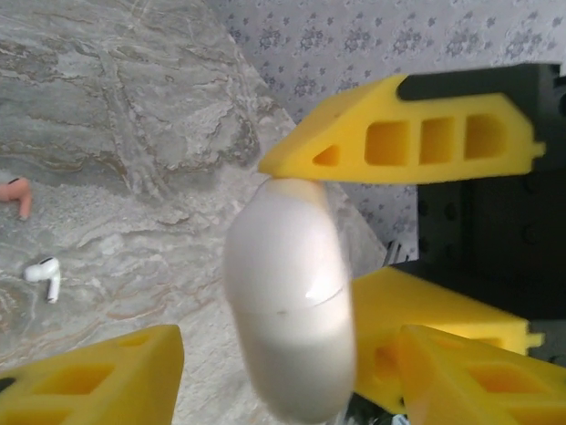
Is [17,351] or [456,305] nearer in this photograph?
[456,305]

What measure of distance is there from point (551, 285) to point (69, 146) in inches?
14.31

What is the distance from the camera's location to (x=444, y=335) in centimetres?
8.2

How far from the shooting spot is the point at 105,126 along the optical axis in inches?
14.37

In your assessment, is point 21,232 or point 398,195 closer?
point 21,232

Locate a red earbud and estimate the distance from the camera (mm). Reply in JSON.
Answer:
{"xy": [15, 196], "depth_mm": 268}

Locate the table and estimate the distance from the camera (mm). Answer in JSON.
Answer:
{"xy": [126, 100], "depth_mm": 402}

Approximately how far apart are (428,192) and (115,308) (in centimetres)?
25.8

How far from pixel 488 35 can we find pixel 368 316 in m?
0.632

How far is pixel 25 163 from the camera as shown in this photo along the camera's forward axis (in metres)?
0.291

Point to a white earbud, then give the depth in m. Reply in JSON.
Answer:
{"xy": [46, 276], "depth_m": 0.257}

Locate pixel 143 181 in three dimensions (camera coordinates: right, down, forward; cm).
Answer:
(-14.4, -3.2, 36.8)

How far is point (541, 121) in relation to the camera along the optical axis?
0.084 m

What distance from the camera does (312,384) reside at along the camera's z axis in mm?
80

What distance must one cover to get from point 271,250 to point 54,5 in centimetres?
46.9

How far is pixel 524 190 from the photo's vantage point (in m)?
0.108

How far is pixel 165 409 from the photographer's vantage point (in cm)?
8.4

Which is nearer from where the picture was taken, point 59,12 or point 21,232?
point 21,232

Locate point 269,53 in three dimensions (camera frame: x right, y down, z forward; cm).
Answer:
(-2.7, -31.8, 71.2)

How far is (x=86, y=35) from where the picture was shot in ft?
1.323
